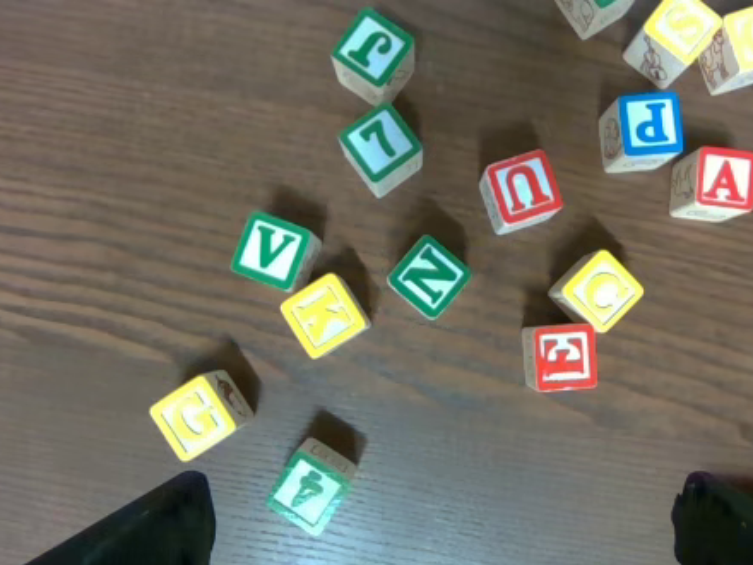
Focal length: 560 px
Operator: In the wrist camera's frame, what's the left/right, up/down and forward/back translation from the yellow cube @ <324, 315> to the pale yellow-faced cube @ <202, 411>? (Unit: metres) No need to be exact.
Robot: left 0.06 m; down 0.04 m; back 0.00 m
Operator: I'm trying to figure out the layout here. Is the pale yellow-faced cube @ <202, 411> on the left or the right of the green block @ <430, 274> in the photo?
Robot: left
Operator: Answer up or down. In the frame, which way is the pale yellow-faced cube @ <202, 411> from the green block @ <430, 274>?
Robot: down
